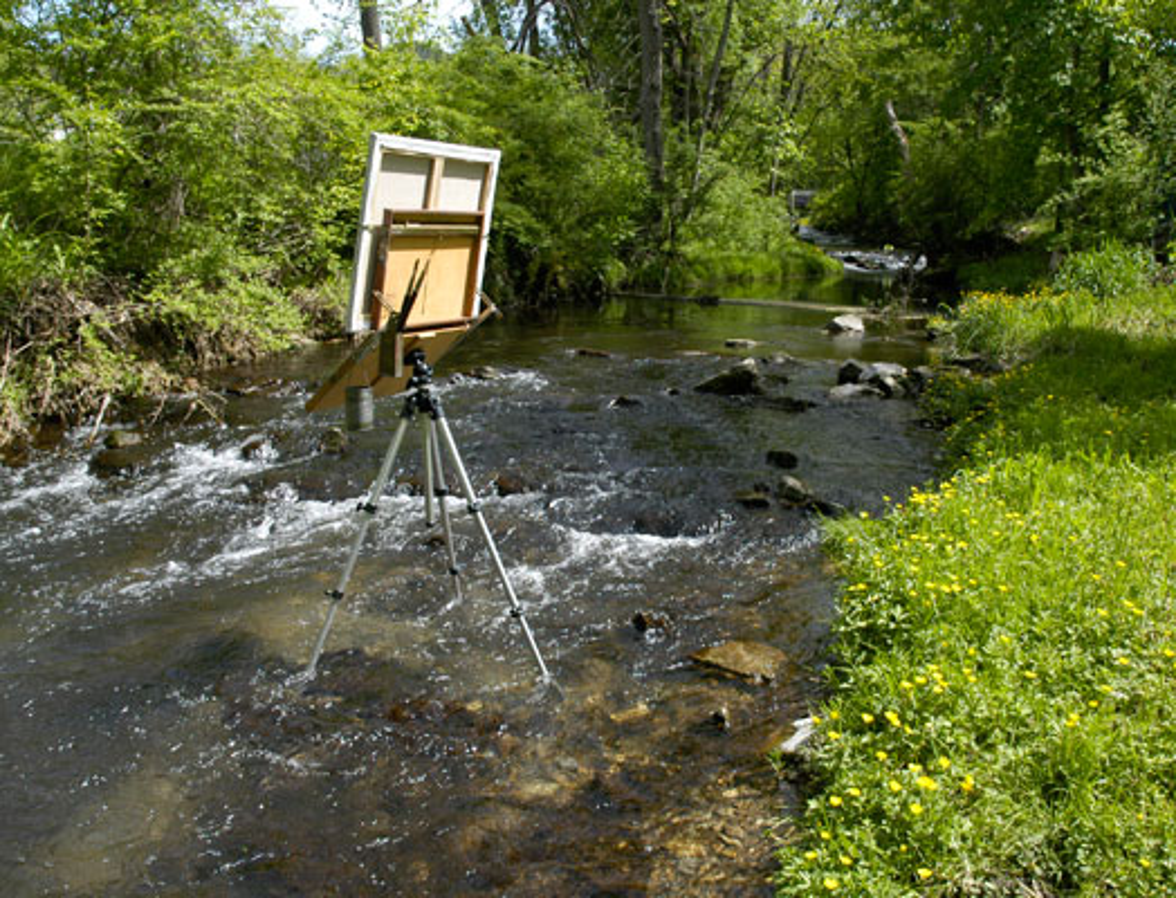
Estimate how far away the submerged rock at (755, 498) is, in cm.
762.1
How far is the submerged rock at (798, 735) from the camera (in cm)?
407.0
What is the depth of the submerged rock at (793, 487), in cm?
767.2
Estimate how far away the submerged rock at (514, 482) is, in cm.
818.8
